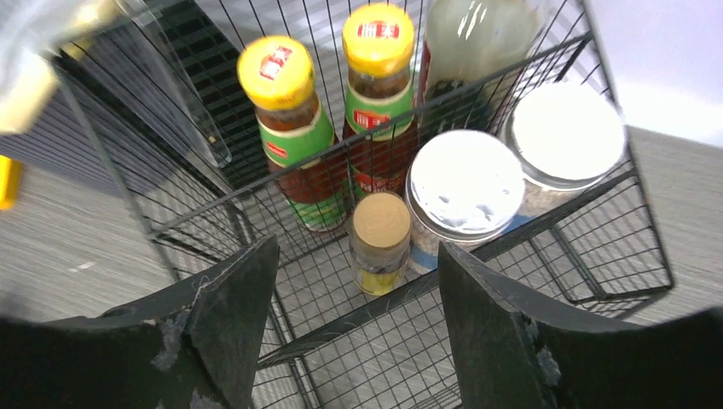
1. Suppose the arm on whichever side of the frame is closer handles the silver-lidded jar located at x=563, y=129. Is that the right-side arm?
yes
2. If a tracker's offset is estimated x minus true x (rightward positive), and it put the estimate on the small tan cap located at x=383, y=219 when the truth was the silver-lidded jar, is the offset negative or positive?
negative
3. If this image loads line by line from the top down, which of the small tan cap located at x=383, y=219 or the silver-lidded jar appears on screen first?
the silver-lidded jar
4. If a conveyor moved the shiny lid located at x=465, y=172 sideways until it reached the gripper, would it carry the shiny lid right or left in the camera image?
left
